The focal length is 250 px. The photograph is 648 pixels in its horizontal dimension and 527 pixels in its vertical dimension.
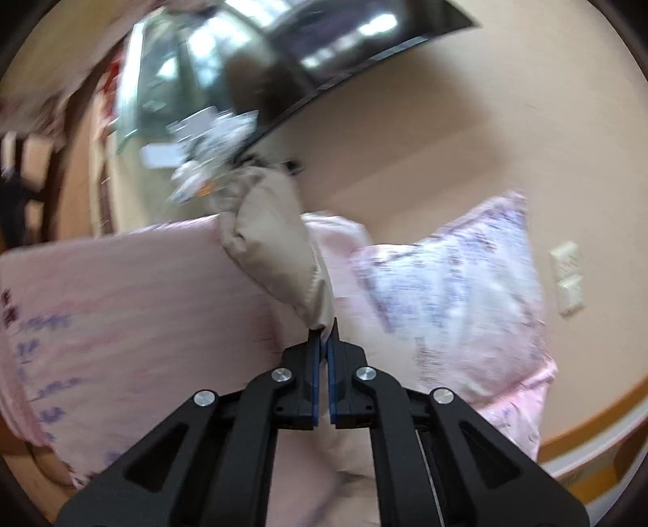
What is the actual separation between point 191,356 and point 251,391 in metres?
0.102

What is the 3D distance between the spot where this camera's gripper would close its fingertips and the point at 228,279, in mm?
106

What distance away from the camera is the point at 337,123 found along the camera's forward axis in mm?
579

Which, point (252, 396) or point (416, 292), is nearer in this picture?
point (252, 396)

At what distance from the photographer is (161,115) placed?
1.590ft

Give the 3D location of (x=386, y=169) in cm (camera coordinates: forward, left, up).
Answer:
(56.1, -15.6, 23.1)

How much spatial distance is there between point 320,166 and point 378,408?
0.641 meters

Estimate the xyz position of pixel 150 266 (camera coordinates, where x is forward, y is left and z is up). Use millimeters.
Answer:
(140, 117, -2)

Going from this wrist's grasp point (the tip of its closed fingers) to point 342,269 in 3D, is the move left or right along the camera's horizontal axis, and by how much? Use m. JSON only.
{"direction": "right", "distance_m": 0.032}

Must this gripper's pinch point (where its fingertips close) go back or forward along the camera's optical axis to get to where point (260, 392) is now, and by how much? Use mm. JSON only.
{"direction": "back", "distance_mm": 61}

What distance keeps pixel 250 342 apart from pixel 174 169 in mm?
494

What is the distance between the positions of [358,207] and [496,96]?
490 millimetres

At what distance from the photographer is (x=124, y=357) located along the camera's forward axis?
104 mm

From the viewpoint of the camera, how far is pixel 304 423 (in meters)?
0.067

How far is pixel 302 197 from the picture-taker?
667 millimetres

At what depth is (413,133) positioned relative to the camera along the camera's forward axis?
513mm

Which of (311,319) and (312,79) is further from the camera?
(312,79)

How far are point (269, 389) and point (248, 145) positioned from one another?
22.90 inches

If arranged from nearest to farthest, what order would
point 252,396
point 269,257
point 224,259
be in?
point 252,396
point 269,257
point 224,259

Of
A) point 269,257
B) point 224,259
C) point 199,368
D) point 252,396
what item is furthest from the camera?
point 224,259

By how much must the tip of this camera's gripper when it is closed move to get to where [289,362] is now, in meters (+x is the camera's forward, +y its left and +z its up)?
(-0.040, 0.013, -0.003)

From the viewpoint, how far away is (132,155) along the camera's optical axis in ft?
1.353

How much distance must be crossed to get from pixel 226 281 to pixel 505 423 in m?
0.710

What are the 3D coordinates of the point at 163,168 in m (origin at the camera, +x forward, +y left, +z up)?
(0.450, 0.360, 0.219)

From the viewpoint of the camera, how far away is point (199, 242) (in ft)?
0.604

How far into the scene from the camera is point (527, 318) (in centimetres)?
38.9

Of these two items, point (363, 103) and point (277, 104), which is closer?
point (277, 104)
